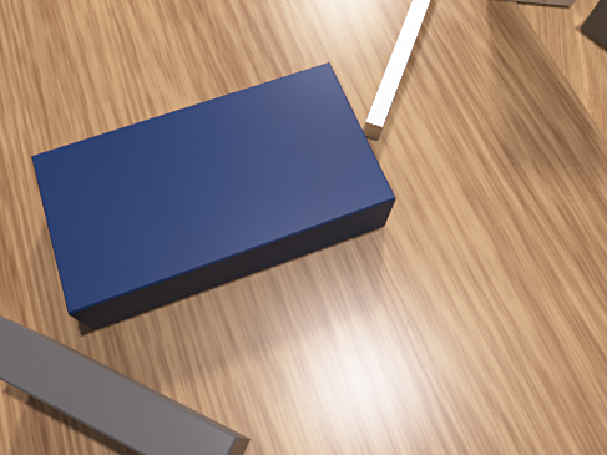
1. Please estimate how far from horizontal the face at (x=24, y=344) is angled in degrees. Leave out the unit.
0
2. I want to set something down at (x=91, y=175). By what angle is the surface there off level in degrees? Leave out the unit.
0
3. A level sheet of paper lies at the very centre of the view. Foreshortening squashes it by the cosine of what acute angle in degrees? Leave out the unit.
21
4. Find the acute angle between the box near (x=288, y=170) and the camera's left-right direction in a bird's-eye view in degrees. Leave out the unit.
21
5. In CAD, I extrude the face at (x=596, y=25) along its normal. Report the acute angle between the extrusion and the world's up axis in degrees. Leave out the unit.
90
